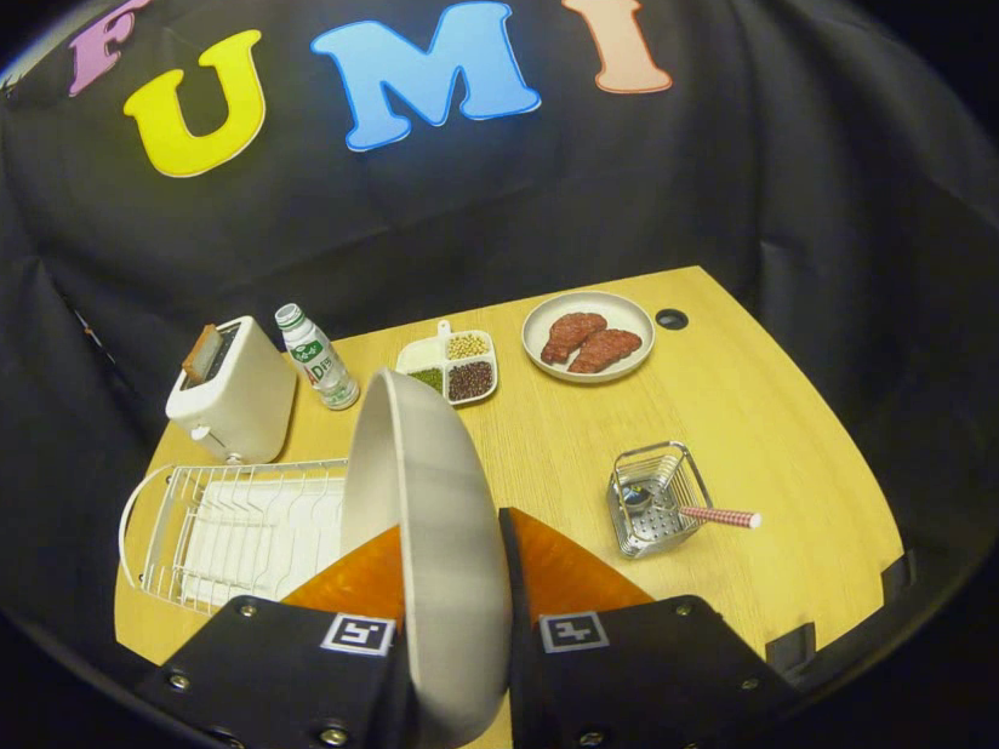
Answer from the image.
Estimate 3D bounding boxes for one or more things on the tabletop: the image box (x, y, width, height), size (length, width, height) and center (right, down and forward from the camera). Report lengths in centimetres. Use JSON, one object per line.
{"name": "metal fry basket", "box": [606, 441, 106, 117], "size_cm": [15.2, 12.9, 7.8], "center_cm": [17.5, 14.1, 38.1]}

